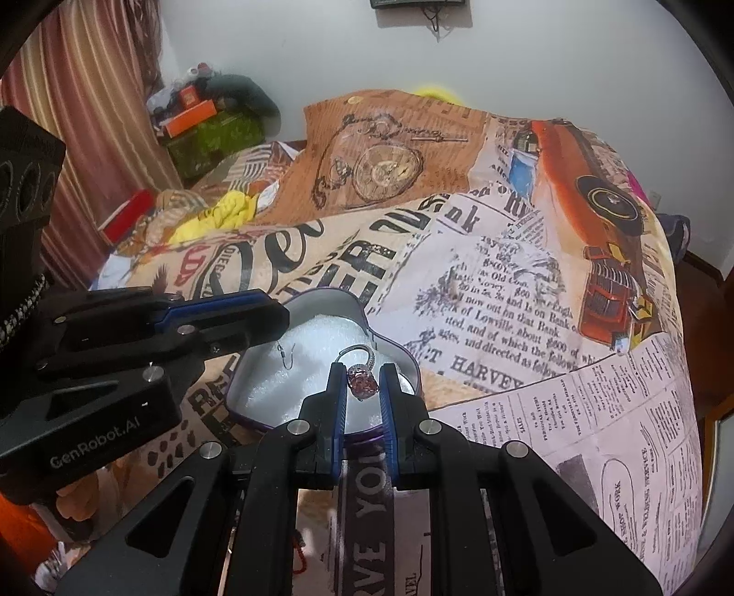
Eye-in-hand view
Q1. The point at 474,103 and the point at 344,158: distance in centimeters?
A1. ~94.7 cm

Q2. Estimate the distance from the camera to the point at 482,268. Give it in centimeters.
A2. ~20.7 cm

Q3. Which one is farther, camera-wise: the point at 267,360 or the point at 296,464?
A3. the point at 267,360

Q4. Which has more distance from the camera: the point at 364,243 or the point at 474,103?
A4. the point at 474,103

